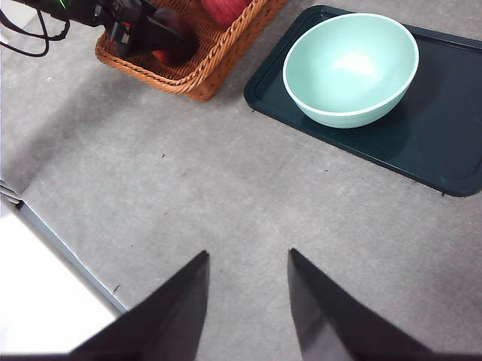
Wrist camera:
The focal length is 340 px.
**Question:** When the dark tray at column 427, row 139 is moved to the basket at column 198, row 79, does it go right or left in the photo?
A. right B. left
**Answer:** B

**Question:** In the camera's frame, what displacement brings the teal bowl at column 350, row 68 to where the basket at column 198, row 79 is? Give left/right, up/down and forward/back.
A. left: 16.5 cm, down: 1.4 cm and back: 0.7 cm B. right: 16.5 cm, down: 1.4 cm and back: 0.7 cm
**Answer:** A

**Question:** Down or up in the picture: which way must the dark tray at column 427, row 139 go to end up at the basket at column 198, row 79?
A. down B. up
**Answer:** B

